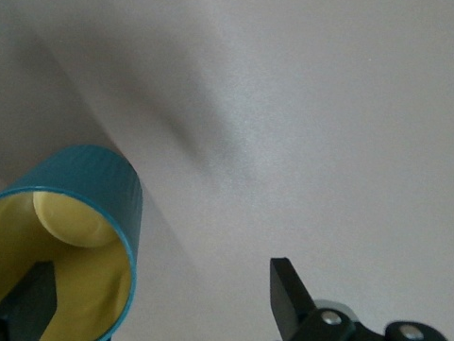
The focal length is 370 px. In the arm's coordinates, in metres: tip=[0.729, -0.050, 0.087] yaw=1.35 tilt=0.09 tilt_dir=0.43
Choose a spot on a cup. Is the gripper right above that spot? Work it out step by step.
Cup: at (87, 187)
Going straight down, the gripper lands at: (164, 194)
Error right in the picture ~ -0.033 m
Error up in the picture ~ 0.035 m
Picture right, in the arm's axes = (cos(yaw), sin(yaw)) = (cos(1.35), sin(1.35)) = (0.219, 0.976)
Picture up, in the arm's axes = (-sin(yaw), cos(yaw)) = (-0.976, 0.219)
Move = error right * picture right + error up * picture up = -0.033 * (0.219, 0.976) + 0.035 * (-0.976, 0.219) = (-0.041, -0.025) m
Goal = tip + move = (0.729, -0.050) + (-0.041, -0.025) = (0.688, -0.075) m
Length of the move = sqrt((-0.041)**2 + (-0.025)**2) = 0.048 m
Lined up (within 0.02 m)? 0.048 >= 0.02, so no
